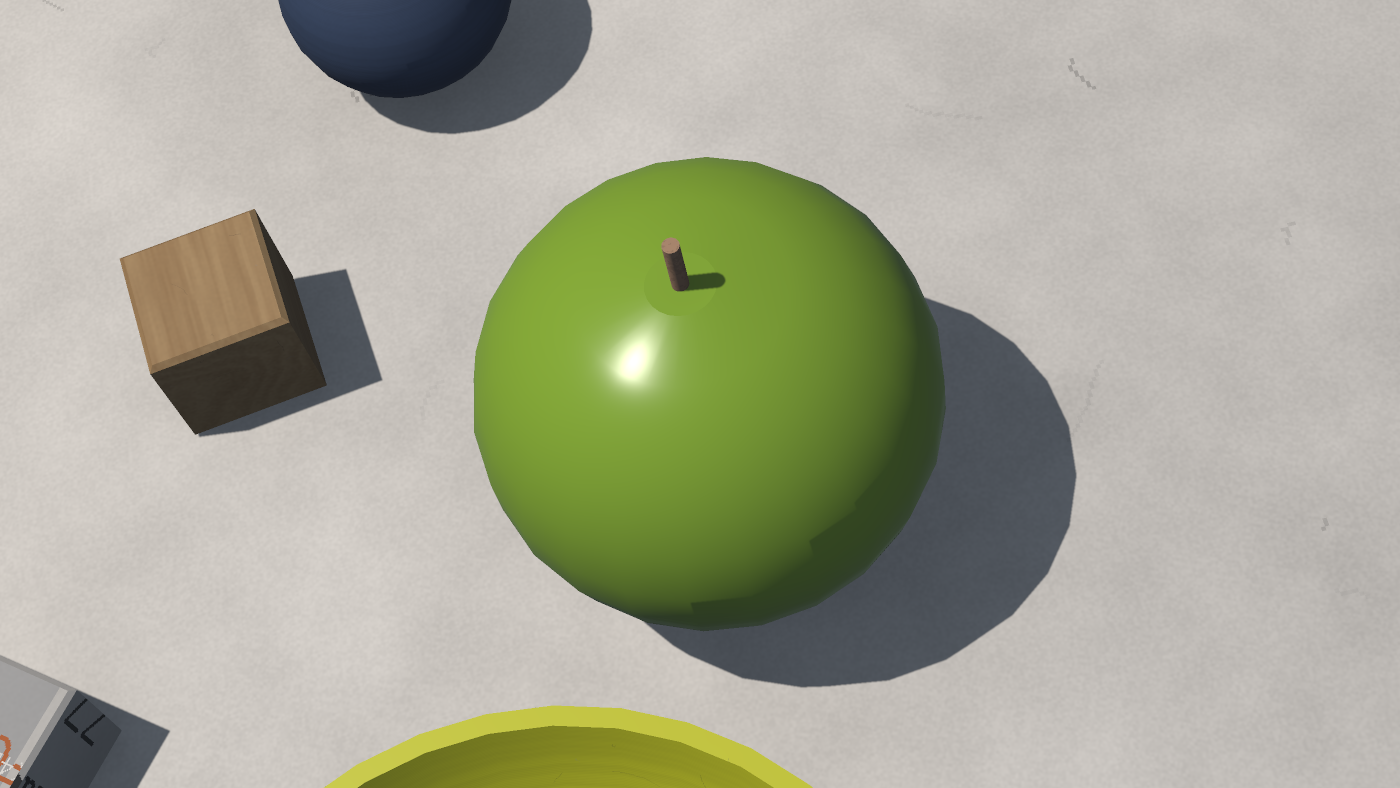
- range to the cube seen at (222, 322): 354 mm
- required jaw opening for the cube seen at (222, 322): 29 mm
